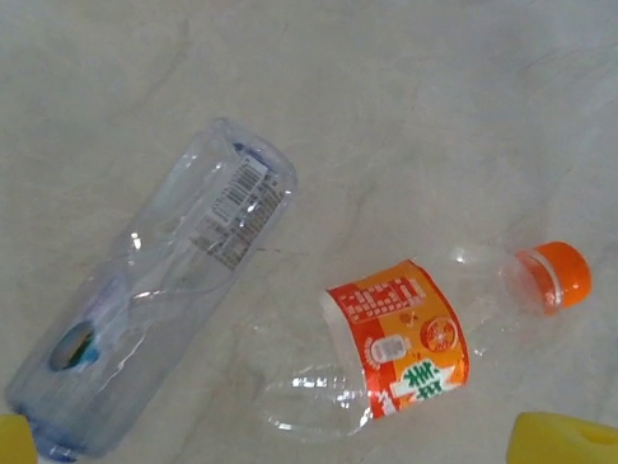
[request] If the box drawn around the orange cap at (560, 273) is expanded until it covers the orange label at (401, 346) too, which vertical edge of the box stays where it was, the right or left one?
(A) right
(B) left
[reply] (A)
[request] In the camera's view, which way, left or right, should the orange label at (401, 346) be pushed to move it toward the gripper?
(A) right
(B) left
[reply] (B)
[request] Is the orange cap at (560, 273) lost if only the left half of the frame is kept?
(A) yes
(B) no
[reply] (A)
